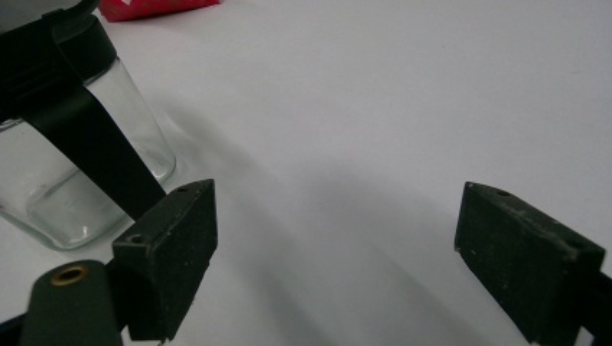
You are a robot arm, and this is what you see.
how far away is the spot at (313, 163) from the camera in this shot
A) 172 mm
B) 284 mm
A) 172 mm
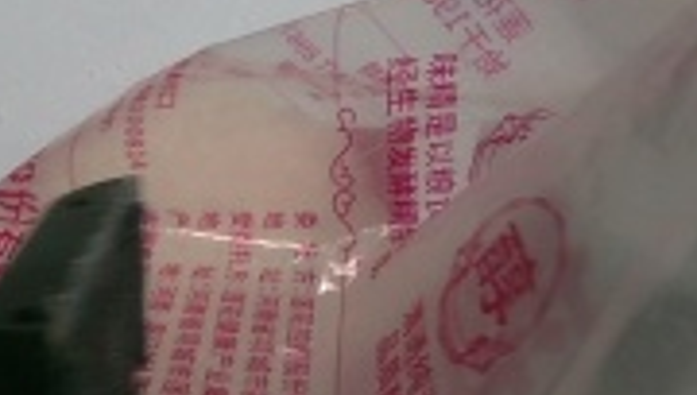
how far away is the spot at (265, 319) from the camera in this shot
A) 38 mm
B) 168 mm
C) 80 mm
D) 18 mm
B) 168 mm
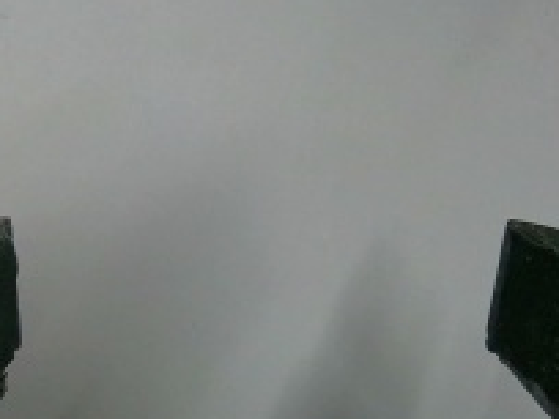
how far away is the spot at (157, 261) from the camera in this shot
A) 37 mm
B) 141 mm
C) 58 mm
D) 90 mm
B) 141 mm
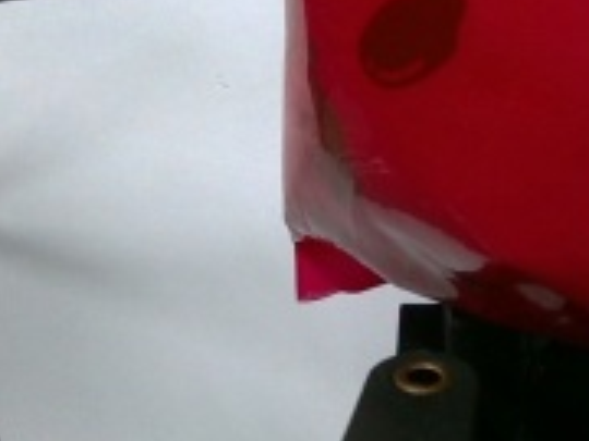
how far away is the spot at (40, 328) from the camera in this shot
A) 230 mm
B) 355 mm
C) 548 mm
A) 230 mm
